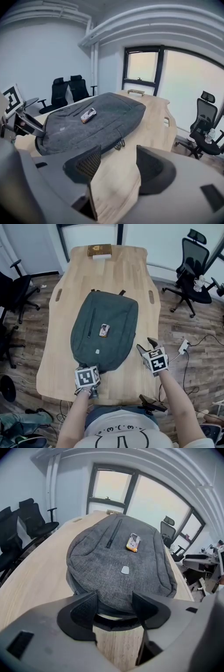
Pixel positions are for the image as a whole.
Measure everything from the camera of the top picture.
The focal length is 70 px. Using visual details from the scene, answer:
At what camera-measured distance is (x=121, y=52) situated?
1.265 meters

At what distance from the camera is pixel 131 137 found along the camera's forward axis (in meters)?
0.227

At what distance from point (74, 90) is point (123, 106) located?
1.381 metres

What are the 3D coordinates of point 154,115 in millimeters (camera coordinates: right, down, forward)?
(270, 22, 364)

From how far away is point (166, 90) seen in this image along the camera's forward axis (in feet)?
3.448

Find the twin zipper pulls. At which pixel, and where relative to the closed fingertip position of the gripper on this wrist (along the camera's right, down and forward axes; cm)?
(119,143), offset (1.9, 3.7, 7.9)

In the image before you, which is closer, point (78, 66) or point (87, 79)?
point (78, 66)

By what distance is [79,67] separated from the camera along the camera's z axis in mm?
1628

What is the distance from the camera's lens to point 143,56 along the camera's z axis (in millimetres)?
1140

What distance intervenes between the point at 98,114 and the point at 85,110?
3.07 inches

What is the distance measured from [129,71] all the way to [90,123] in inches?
69.07

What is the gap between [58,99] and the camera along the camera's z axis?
3.723 ft

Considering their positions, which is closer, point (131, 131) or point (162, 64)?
point (131, 131)

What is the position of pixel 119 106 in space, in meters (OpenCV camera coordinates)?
(0.033, -0.021, 0.273)

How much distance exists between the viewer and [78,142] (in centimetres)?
16.6

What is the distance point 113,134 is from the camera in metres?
0.188

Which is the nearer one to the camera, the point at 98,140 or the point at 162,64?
the point at 98,140

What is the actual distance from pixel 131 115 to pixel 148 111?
25.6 cm
